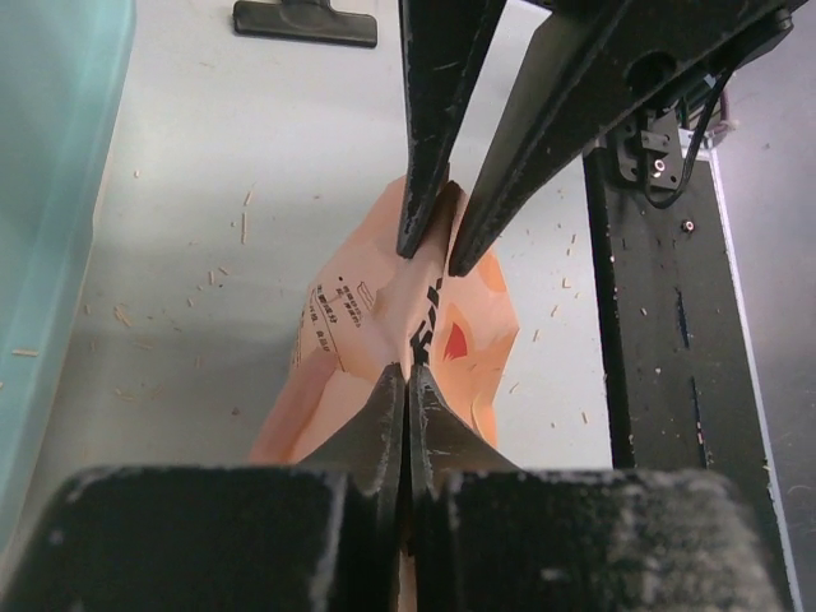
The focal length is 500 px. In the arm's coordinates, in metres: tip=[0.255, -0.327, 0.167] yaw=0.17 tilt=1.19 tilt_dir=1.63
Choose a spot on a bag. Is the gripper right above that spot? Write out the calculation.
Bag: pixel (370, 300)
Where the gripper would land: (335, 415)
Error right in the picture ≈ -0.006 m (measured parallel to the ground, though from here the point appears right of the landing spot)
Error up in the picture ≈ 0.030 m
Picture right, in the arm's axes = (cos(yaw), sin(yaw)) = (cos(0.17), sin(0.17)) = (0.986, 0.169)
Picture up, in the arm's axes = (-sin(yaw), cos(yaw)) = (-0.169, 0.986)
Move = error right × picture right + error up × picture up = -0.006 × (0.986, 0.169) + 0.030 × (-0.169, 0.986) = (-0.011, 0.029) m
Target = tip + move = (0.255, -0.327) + (-0.011, 0.029) = (0.244, -0.298) m
Distance to move = √((-0.011)² + 0.029²) = 0.031 m
Lined up (within 0.02 m)? 0.031 ≥ 0.02, so no
